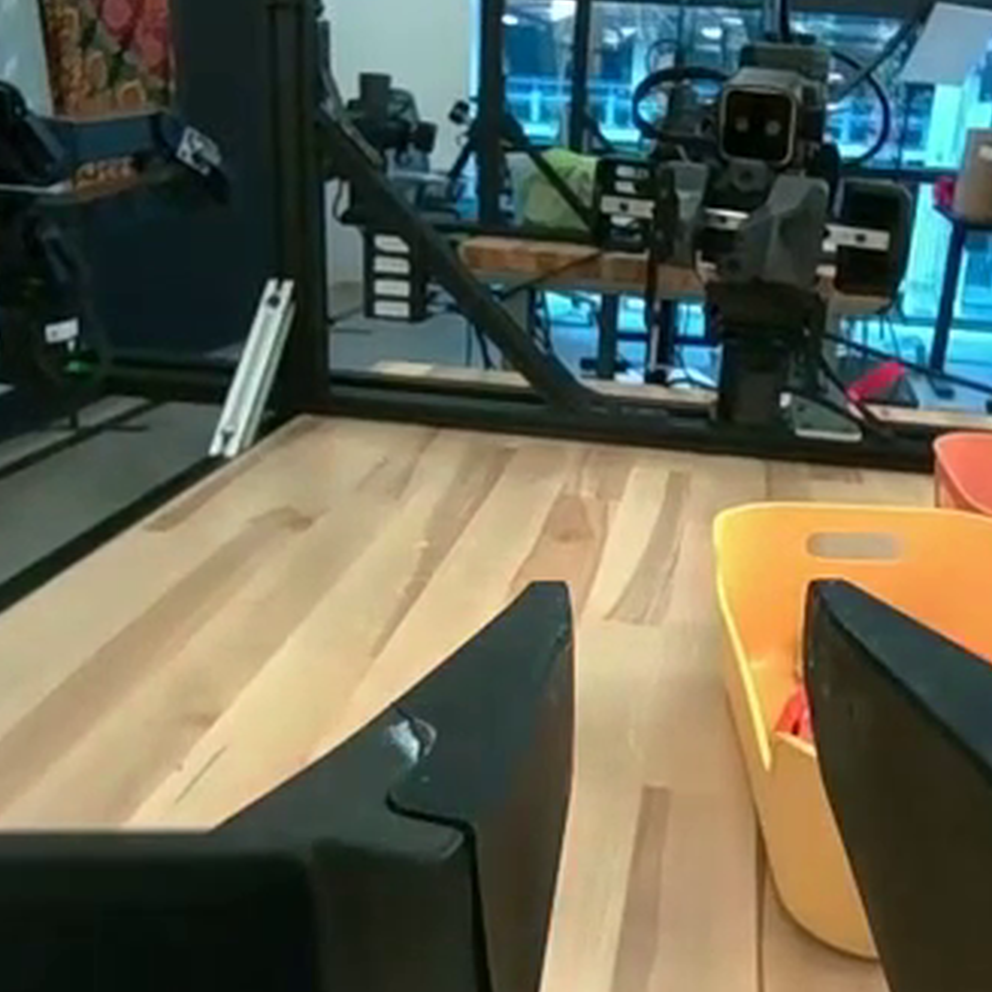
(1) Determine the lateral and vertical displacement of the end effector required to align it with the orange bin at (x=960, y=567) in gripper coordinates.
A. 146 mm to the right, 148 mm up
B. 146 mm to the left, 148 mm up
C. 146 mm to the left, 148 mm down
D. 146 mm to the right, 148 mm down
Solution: D
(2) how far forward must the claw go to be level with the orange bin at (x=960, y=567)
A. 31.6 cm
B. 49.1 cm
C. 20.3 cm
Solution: A
